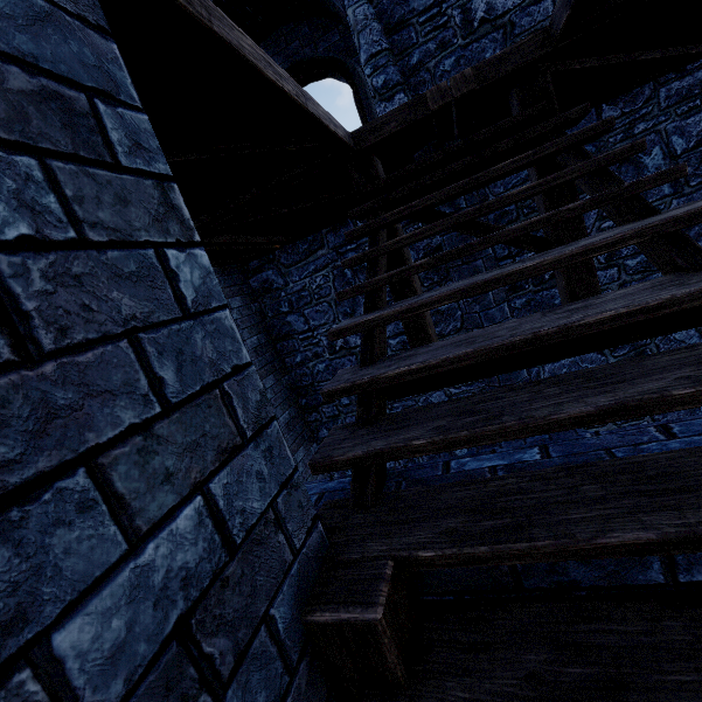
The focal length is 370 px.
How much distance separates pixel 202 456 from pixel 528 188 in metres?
2.26

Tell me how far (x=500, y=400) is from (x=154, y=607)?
1.24m

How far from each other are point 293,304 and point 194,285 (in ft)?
19.5

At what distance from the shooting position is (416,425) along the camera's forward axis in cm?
148

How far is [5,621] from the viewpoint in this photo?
0.49 meters

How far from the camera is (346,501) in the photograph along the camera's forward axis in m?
1.48

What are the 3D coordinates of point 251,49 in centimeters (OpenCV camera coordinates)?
(-43, -131, 165)

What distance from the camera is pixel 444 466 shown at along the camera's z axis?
5.05ft

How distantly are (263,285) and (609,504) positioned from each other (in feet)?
21.6

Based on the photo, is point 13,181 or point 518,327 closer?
point 13,181

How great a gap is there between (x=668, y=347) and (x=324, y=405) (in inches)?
218

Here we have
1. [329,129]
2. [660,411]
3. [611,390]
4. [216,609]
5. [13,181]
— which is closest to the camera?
[13,181]

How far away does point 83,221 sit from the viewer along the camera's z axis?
77 cm

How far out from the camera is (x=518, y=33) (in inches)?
196

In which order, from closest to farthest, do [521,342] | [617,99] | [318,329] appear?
[521,342]
[617,99]
[318,329]

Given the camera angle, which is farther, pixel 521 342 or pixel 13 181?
pixel 521 342

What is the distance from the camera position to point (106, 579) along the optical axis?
2.02ft

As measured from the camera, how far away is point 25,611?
1.68 ft

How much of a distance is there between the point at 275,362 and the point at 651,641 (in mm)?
6537

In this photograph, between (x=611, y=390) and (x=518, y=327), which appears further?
(x=518, y=327)

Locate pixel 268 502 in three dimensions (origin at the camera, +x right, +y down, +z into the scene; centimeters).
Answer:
(-23, 43, 104)

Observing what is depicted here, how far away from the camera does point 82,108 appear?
0.85 metres

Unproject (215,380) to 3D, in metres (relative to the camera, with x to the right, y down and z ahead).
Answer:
(-0.36, 0.08, 0.99)
